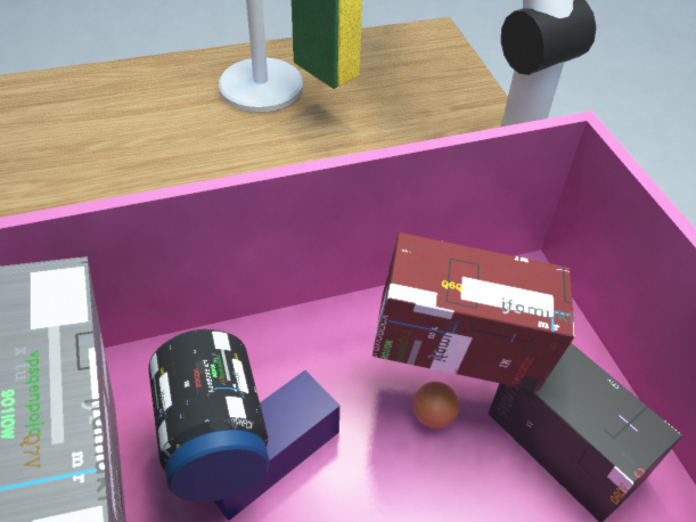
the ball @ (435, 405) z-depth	0.558 meters
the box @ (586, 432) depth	0.502 meters
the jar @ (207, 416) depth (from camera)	0.453 meters
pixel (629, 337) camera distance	0.603 meters
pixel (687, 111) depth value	2.167 meters
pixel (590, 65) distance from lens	2.323 meters
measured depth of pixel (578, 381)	0.531 meters
